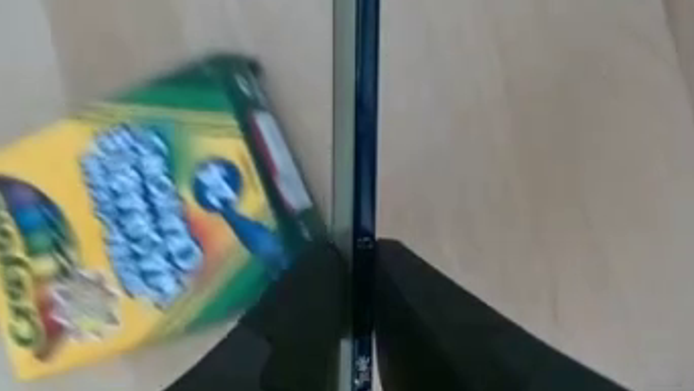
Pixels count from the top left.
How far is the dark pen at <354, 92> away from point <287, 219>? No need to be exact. 9 cm
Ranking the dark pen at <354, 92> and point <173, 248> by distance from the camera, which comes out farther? point <173, 248>
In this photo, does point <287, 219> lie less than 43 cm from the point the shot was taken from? yes
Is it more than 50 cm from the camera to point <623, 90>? no
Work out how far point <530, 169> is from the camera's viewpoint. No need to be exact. 19 cm
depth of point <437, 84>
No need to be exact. 20 cm
